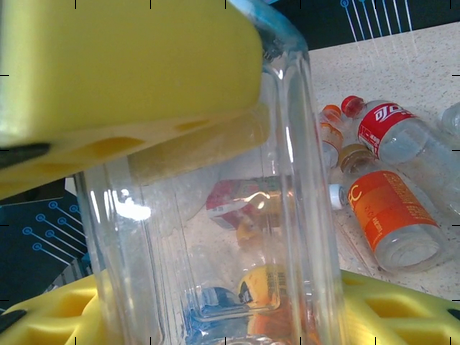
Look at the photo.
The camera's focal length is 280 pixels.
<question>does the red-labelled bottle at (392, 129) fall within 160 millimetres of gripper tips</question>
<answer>No</answer>
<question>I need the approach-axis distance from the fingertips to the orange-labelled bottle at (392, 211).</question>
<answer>Approximately 140 millimetres</answer>
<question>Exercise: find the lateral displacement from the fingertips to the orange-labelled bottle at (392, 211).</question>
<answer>140 millimetres right</answer>
